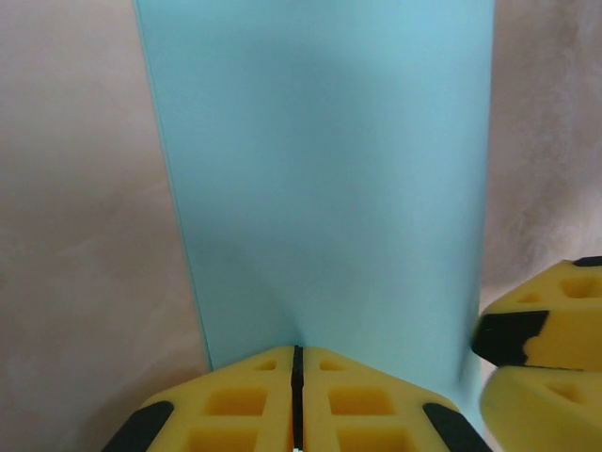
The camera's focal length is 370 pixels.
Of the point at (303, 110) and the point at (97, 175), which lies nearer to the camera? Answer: The point at (97, 175) is nearer the lens.
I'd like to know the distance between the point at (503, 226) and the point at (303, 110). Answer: ~10.6cm
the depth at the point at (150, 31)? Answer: 6.7cm from the camera.
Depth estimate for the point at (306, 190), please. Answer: About 8.9cm from the camera.
